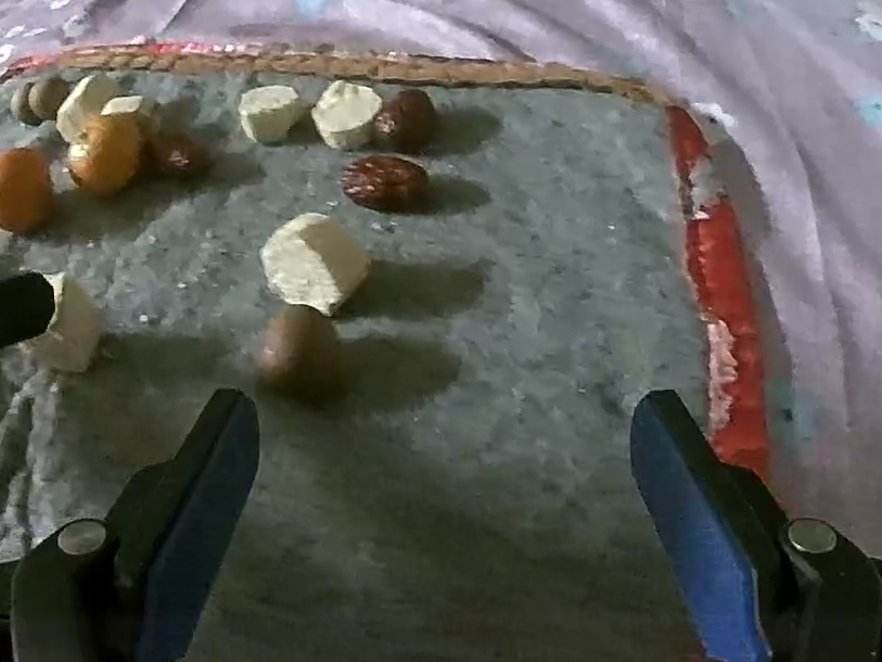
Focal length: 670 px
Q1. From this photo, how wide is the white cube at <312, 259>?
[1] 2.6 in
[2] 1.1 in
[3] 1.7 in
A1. 2

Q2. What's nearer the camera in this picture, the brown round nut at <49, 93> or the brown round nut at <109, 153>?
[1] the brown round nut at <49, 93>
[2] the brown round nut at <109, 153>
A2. 2

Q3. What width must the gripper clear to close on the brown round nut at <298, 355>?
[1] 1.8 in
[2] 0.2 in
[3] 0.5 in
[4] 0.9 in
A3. 4

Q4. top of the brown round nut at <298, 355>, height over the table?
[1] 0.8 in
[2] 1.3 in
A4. 1

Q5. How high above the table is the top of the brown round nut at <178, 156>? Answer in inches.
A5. 0.7 in

